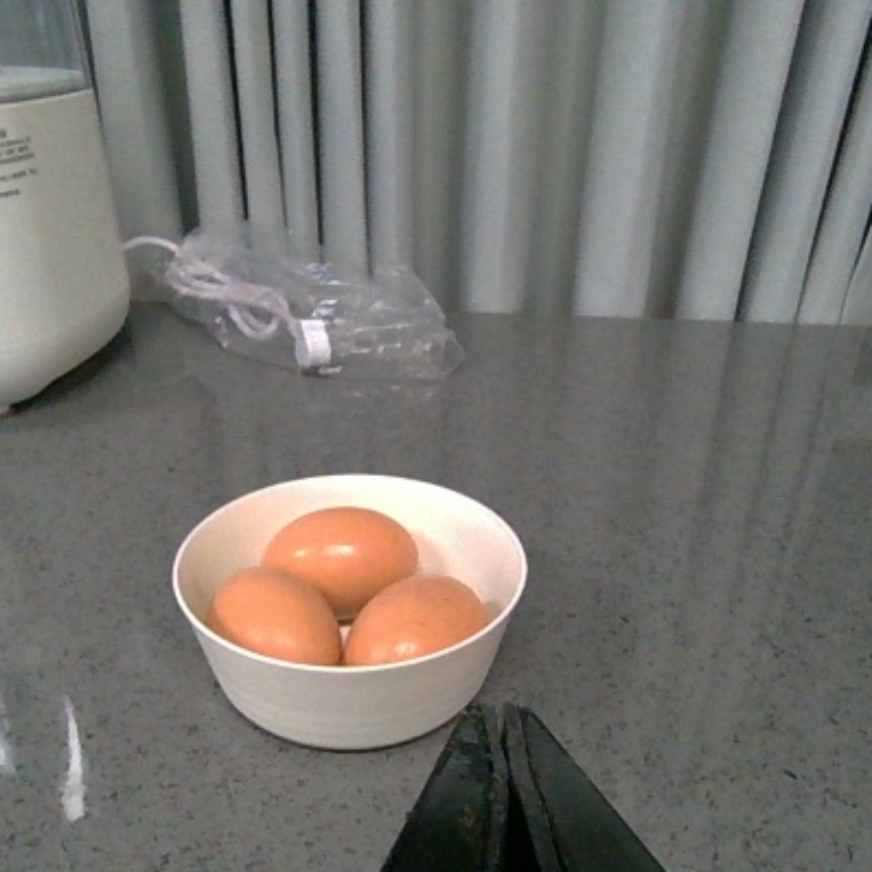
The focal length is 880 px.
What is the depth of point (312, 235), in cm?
69.3
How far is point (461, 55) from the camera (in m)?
0.64
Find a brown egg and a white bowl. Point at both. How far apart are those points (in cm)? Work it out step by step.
Brown egg: at (421, 614), depth ≈ 27.8 cm
White bowl: at (377, 706), depth ≈ 26.6 cm
Offset across the image ≈ 3.0 cm
Depth offset = 27.8 - 26.6 = 1.2 cm
Distance = √(offset across the image² + depth offset²) = √(3.0² + 1.2²) = 3.2 cm
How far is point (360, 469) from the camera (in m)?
0.47
